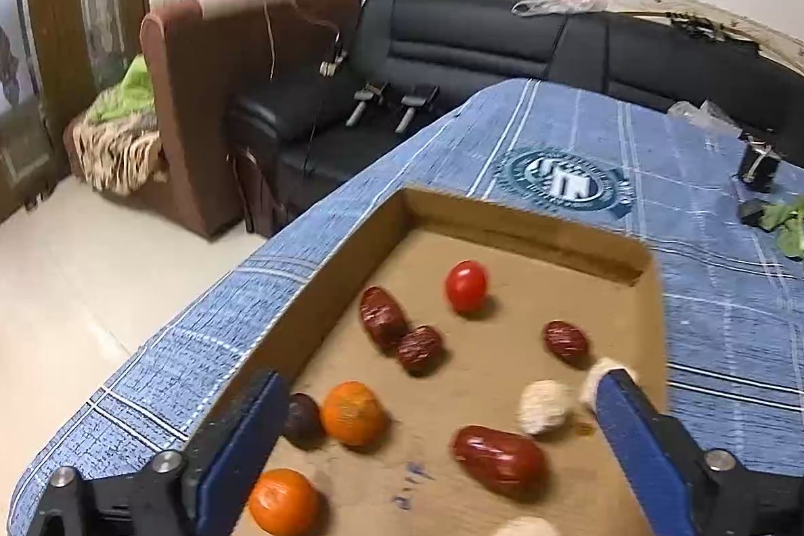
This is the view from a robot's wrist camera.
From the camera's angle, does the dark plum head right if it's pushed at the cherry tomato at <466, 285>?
yes
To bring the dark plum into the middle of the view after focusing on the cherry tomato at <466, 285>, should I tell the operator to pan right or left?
left
